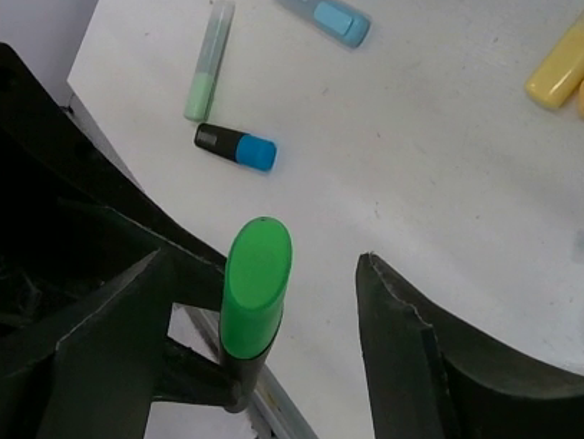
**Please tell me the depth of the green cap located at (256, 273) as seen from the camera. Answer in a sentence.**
From the viewpoint of this photo, the green cap located at (256, 273) is 5.2 inches away.

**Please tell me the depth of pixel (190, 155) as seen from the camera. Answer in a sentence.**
From the viewpoint of this photo, pixel (190, 155) is 21.9 inches away.

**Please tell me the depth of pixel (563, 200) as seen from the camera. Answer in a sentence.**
From the viewpoint of this photo, pixel (563, 200) is 12.1 inches away.

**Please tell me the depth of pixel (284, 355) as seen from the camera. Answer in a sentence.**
From the viewpoint of this photo, pixel (284, 355) is 17.4 inches away.

